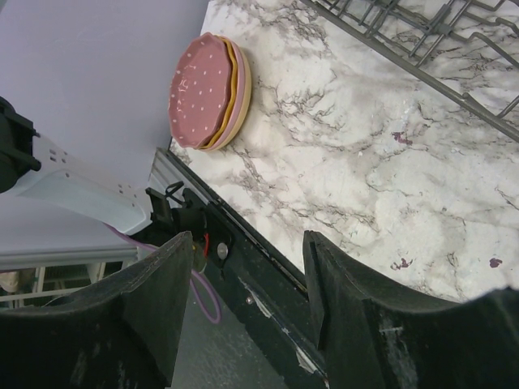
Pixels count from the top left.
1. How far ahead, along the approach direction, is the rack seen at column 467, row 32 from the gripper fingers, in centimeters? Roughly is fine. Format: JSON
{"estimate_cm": 23}
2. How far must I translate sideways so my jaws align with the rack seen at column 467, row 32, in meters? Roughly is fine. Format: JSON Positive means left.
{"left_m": -0.20}
